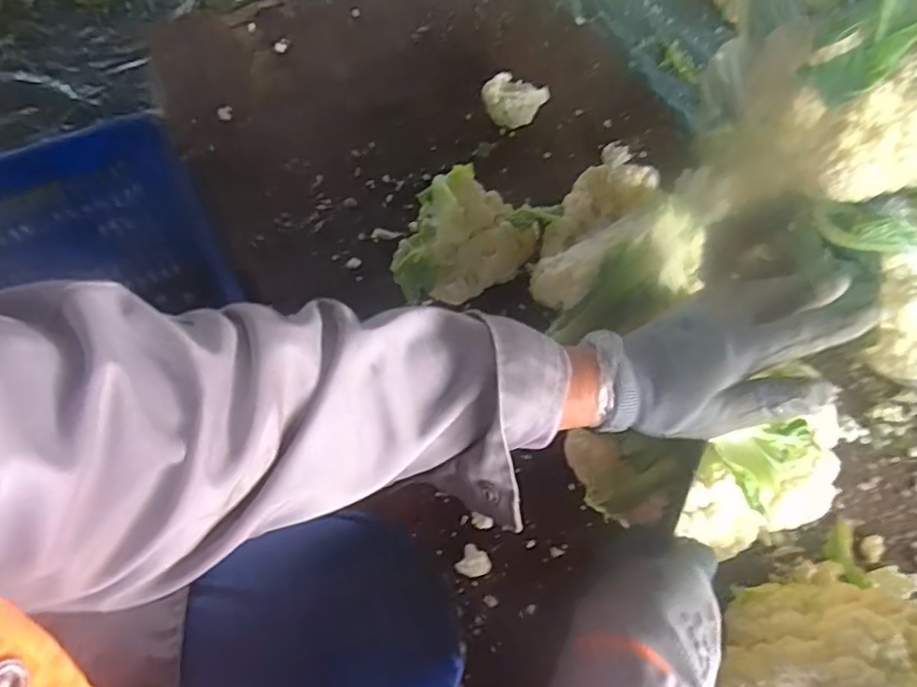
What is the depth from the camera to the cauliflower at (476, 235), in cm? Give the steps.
Edges: (473, 165), (410, 301)
True size across the line of sight: about 13.9 cm
Size in the image = sqrt((473 - 410)^2 + (301 - 165)^2) = 150 px
Focal length: about 630 px
Depth = focal length * true size / size in the image = 630 * 13.9 / 150 = 58.4 cm
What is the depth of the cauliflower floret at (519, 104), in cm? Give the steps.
Edges: (481, 88), (539, 108)
True size across the line of sight: about 6.7 cm
Size in the image = sqrt((539 - 481)^2 + (108 - 88)^2) = 61 px
Depth = focal length * true size / size in the image = 630 * 6.7 / 61 = 69.2 cm
